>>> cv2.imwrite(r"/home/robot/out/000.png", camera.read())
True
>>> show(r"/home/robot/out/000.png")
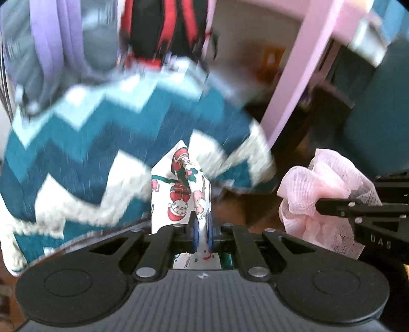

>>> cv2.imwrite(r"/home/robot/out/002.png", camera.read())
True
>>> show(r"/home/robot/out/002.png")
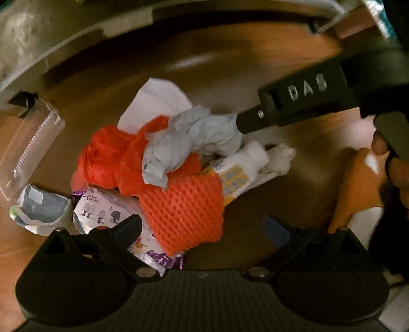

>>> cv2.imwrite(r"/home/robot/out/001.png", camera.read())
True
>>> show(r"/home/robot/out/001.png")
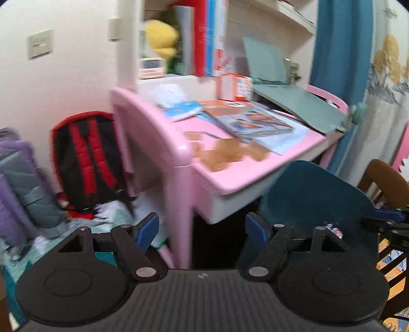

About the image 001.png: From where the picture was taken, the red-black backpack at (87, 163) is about fifty-eight centimetres away.
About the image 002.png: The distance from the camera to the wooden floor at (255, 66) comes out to twenty-eight centimetres.
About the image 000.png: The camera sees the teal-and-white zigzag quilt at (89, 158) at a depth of thirty-one centimetres.
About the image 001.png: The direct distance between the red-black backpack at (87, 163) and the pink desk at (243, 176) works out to fifty-four centimetres.
